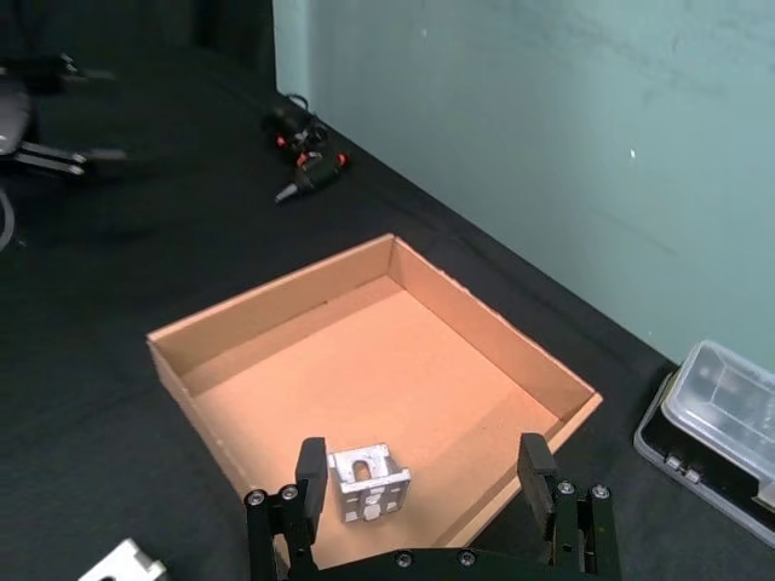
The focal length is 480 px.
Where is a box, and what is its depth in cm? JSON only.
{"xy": [361, 350], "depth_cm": 34.7}
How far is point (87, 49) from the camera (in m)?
0.693
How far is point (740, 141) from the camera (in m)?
0.521
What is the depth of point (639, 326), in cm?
69.0
